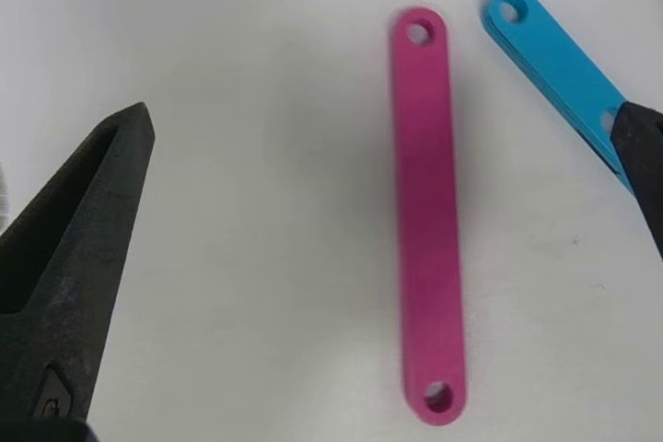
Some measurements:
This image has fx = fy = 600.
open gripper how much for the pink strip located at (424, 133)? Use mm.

18 millimeters.

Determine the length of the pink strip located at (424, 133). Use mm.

131 millimeters.

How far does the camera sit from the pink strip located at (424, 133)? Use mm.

190 millimeters.

